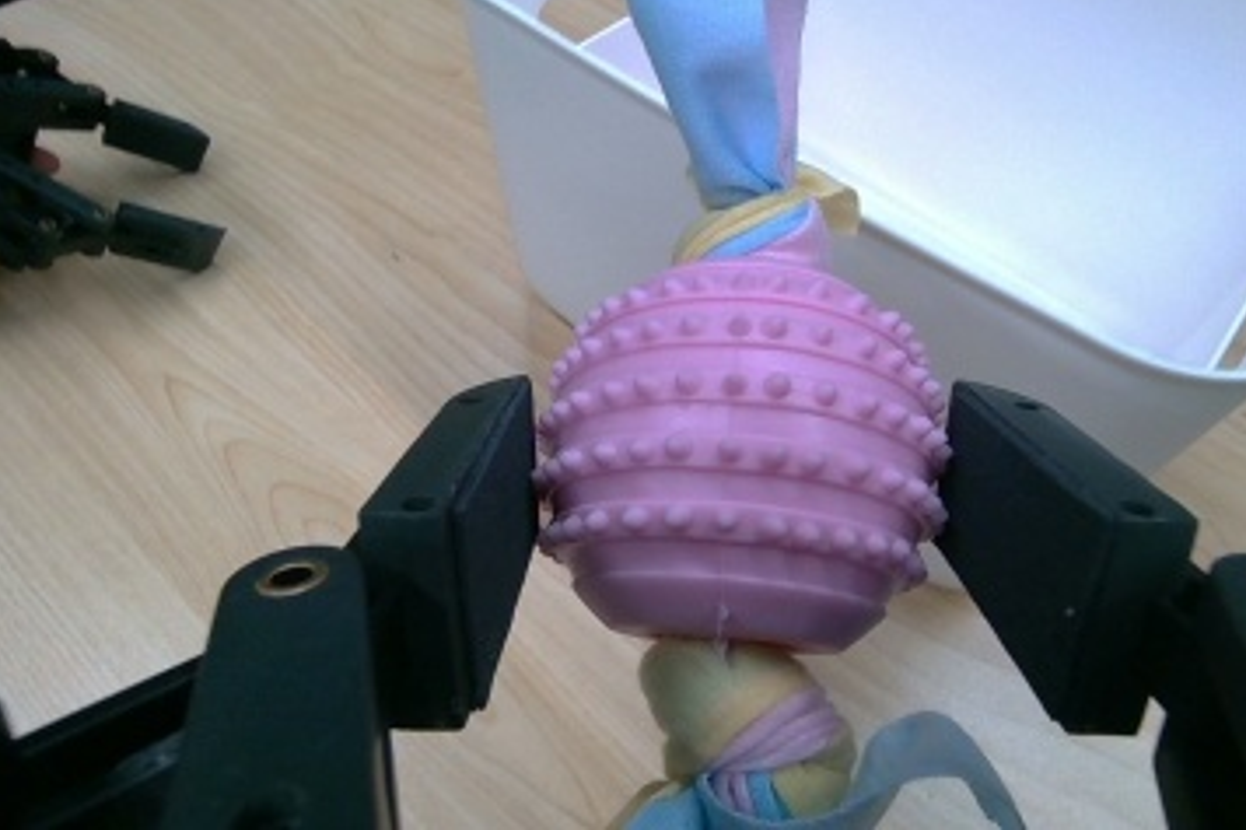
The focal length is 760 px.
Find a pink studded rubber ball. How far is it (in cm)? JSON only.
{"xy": [743, 439], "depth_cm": 8.0}
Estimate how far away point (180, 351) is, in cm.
32.4
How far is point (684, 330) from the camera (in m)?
0.086
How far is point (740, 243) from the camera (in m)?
0.104
